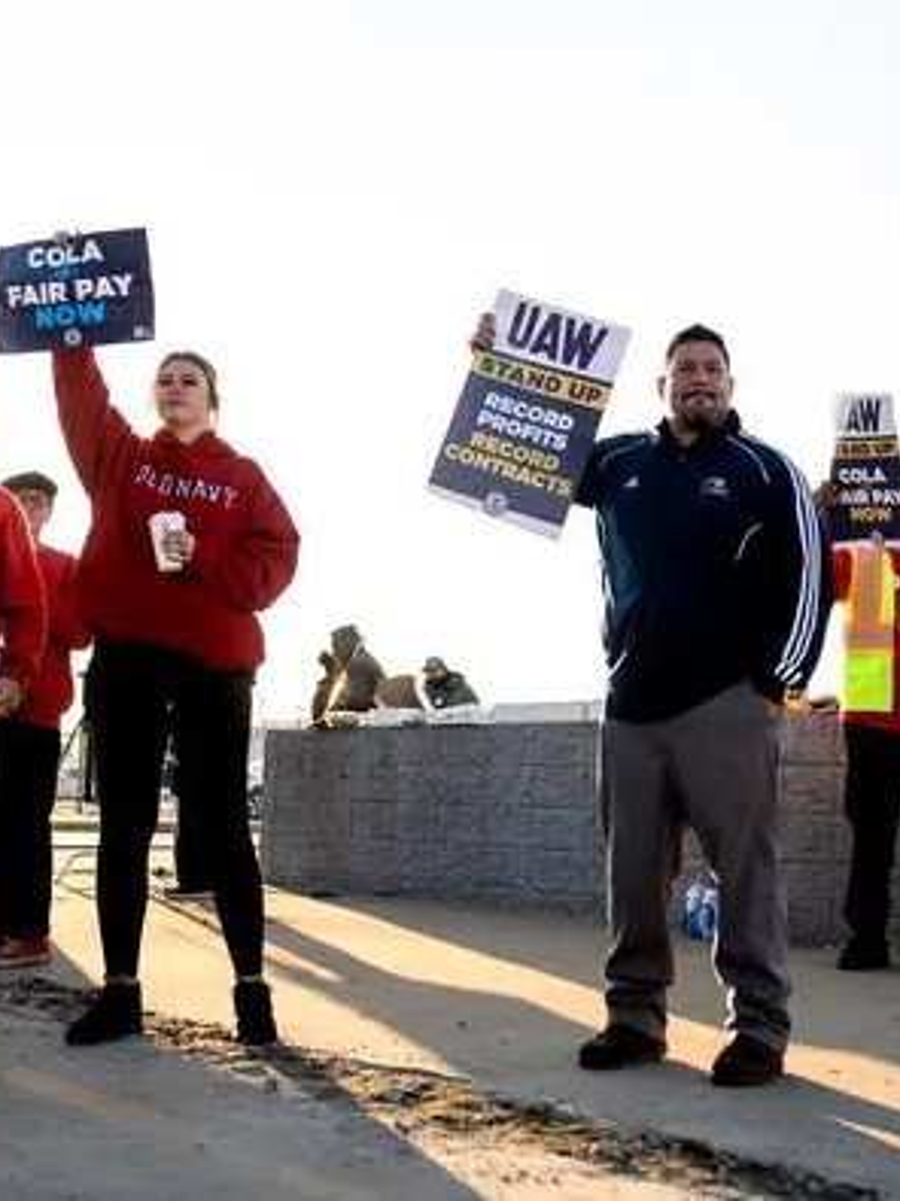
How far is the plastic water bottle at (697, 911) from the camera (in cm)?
748.4
